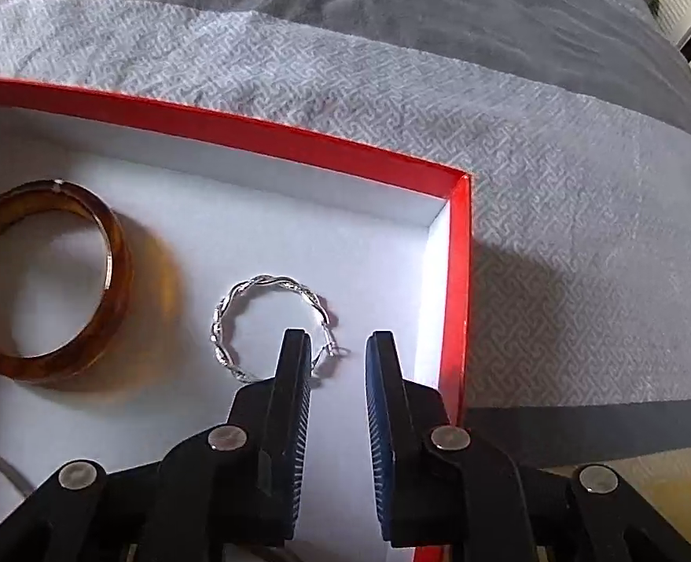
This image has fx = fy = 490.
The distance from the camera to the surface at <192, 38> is 8 inches.
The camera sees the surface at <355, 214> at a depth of 7 inches.
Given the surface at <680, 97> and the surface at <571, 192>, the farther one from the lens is the surface at <680, 97>.
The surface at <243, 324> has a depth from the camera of 6 inches.
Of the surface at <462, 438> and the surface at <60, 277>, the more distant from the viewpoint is the surface at <60, 277>.
